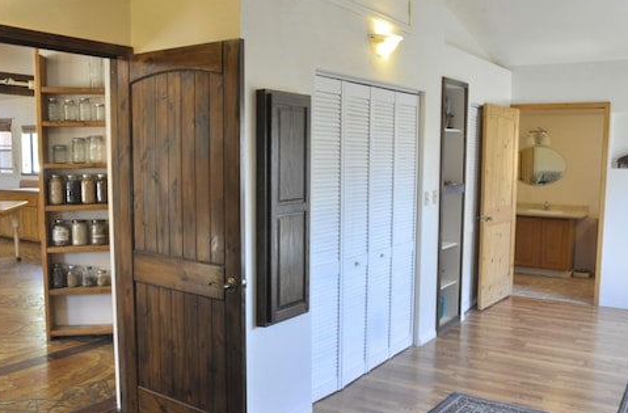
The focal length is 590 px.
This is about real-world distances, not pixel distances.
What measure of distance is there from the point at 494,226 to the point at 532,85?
1.67 m

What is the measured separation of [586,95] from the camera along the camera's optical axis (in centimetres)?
616

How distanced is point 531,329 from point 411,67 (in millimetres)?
2659

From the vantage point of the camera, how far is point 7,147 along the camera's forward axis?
35.6 ft

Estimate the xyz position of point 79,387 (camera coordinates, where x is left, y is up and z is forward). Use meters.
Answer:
(1.57, -1.21, 3.92)

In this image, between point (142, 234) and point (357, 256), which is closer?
point (142, 234)

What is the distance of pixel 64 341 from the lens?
4.85m

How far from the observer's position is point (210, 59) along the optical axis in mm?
2864

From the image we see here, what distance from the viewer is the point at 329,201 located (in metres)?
3.67

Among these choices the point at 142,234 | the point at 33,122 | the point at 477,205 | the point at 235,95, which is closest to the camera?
the point at 235,95

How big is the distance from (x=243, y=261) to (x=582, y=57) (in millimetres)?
4843

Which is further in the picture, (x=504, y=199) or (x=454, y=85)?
(x=504, y=199)

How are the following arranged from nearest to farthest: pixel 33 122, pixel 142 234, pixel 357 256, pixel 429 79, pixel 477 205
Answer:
1. pixel 142 234
2. pixel 357 256
3. pixel 429 79
4. pixel 477 205
5. pixel 33 122

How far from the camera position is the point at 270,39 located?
3069 mm

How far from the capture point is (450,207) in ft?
18.2

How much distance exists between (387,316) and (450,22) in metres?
2.95

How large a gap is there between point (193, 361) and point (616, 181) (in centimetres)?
493

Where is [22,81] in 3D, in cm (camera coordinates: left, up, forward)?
(300, 128, 614)

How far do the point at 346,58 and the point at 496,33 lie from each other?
284 centimetres

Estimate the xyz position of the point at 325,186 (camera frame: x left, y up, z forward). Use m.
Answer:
(-0.07, 0.12, 3.62)

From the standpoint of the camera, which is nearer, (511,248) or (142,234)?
(142,234)

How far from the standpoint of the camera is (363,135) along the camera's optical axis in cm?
399

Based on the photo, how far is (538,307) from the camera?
6140 millimetres
